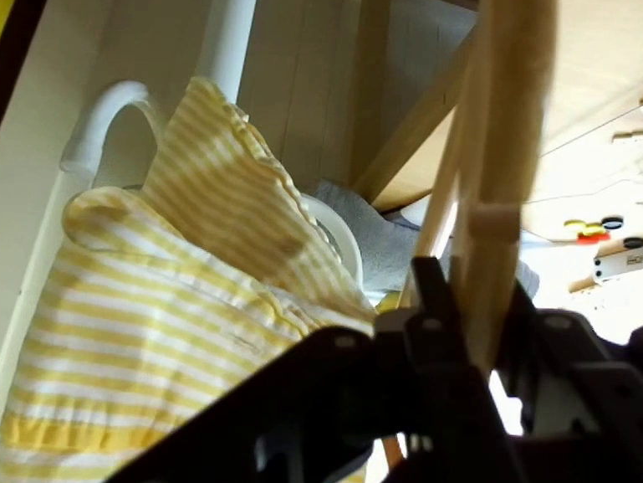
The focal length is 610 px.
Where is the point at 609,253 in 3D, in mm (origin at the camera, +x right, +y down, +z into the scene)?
(474, 19, 990)

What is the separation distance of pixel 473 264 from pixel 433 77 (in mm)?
1336

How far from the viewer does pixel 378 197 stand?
0.89 meters

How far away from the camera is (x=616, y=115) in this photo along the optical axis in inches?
25.39

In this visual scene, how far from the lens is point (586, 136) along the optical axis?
26.89 inches

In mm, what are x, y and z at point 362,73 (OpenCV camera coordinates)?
(82, -334, 1203)

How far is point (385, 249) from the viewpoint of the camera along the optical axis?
0.93m

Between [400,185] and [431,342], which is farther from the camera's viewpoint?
[400,185]

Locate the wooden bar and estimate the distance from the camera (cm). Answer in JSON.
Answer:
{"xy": [512, 67], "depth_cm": 11.7}

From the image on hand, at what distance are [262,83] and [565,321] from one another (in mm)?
1201

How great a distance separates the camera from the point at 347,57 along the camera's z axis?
134.6 cm

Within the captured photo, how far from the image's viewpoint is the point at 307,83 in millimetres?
1294

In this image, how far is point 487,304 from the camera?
0.451 ft

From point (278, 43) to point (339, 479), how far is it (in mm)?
1280

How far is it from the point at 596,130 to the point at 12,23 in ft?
3.42

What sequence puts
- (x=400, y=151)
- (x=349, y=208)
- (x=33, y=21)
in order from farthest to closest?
(x=33, y=21) → (x=349, y=208) → (x=400, y=151)

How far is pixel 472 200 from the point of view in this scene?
0.13 m

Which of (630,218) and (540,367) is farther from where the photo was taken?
(630,218)
